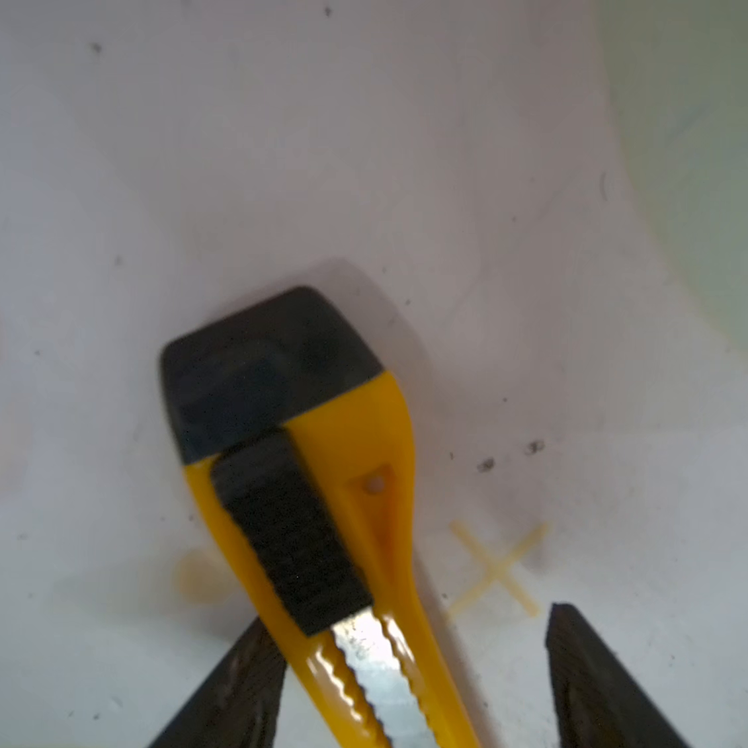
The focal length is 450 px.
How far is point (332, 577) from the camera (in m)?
0.075
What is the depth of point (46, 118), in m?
0.068
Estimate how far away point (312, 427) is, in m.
0.069
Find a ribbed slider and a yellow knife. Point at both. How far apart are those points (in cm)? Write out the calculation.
Ribbed slider: at (291, 535), depth ≈ 7.1 cm
Yellow knife: at (340, 548), depth ≈ 7.4 cm
Difference across the image ≈ 0.8 cm
Depth difference = 7.4 - 7.1 = 0.3 cm
Straight-line distance = sqrt(difference across the image^2 + depth difference^2) = sqrt(0.8^2 + 0.3^2) = 0.9 cm
